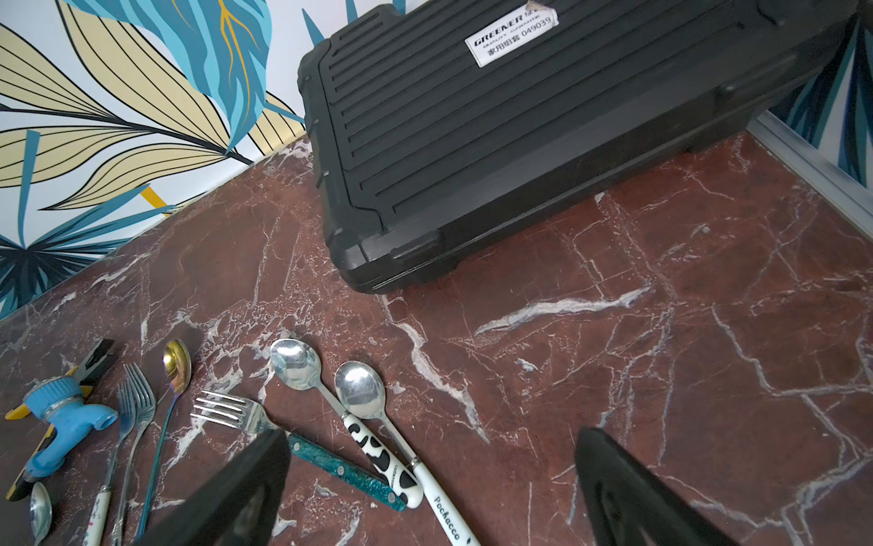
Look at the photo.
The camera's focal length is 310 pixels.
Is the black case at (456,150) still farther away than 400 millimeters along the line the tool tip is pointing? no
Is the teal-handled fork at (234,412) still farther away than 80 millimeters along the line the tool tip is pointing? yes
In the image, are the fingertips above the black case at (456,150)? No.
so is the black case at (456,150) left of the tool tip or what no
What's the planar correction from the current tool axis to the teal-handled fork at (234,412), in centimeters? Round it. Move the gripper 19 centimeters left and 16 centimeters down.
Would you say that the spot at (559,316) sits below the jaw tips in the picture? No.
